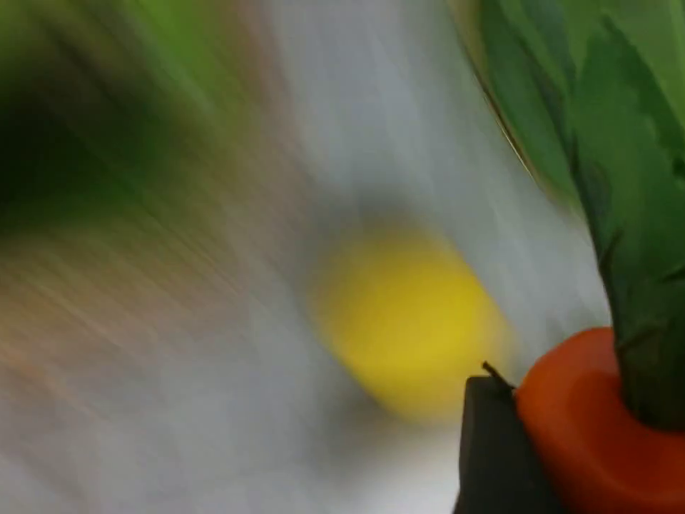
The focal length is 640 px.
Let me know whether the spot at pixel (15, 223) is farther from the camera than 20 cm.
yep
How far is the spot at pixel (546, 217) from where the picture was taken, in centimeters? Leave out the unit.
38.3
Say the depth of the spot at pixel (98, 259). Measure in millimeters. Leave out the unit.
333
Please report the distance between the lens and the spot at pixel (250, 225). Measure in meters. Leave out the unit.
0.350
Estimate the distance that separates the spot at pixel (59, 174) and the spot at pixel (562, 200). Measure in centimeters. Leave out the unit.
27.7
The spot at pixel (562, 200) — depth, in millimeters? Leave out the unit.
385
